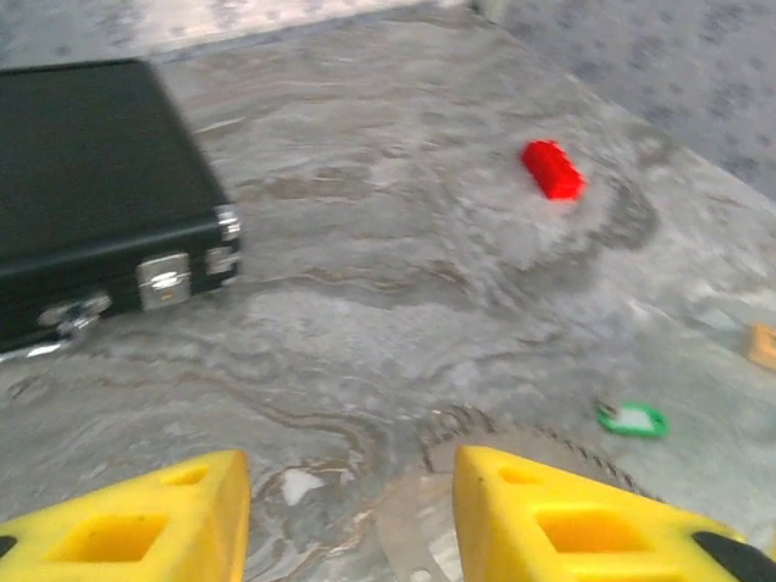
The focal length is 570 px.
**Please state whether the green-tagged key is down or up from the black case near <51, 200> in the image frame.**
down

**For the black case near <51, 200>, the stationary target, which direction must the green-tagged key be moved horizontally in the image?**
left

